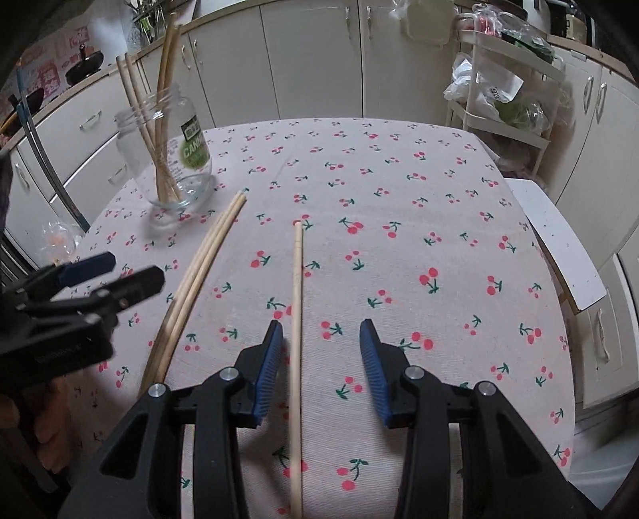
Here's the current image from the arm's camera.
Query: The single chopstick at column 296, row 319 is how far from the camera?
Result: approximately 135 mm
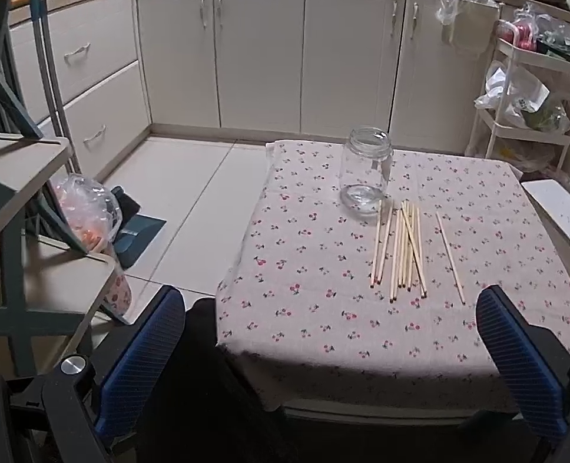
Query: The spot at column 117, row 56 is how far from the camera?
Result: approximately 1254 mm
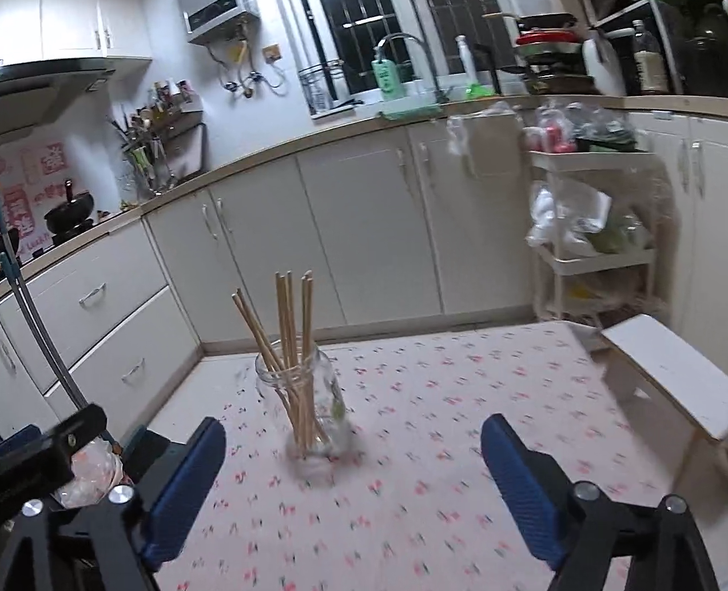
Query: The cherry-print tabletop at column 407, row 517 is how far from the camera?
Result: approximately 266 mm
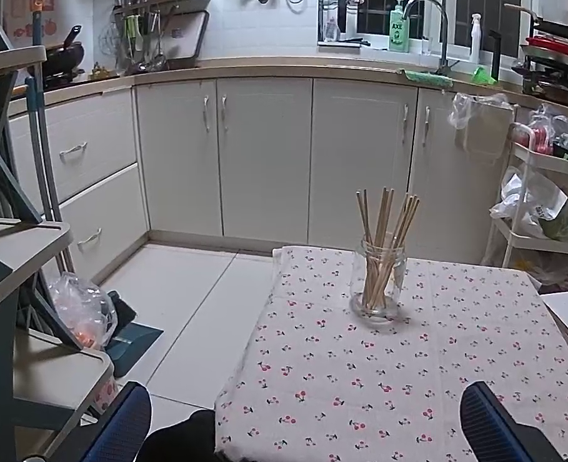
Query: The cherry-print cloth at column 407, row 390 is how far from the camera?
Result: approximately 444 mm
